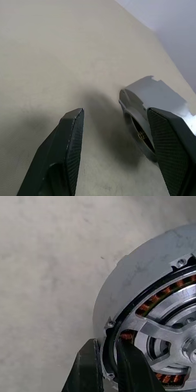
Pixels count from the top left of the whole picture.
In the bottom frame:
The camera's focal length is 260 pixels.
[request] Order the spot at (x=120, y=316) and the spot at (x=131, y=235) by distance to the camera: which is closest? Return JSON.
[reply] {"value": "spot at (x=120, y=316)"}
[request] Order the spot at (x=108, y=246) and the spot at (x=177, y=335) by distance to the camera: which is closest? Return JSON.
[reply] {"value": "spot at (x=177, y=335)"}
[request] Looking at this photo, what's the depth of the spot at (x=133, y=311) in inches? Return JSON.
[reply] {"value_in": 3.3}
[request] What's the depth of the spot at (x=167, y=246) in this frame in inches? Return JSON.
[reply] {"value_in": 3.3}
[request] What's the z-distance of the spot at (x=152, y=354) from the camera in inches? Return JSON.
[reply] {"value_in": 4.0}
[request] Distance of the spot at (x=133, y=311) relative to the spot at (x=167, y=246) in inches? Return JSON.
[reply] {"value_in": 0.9}
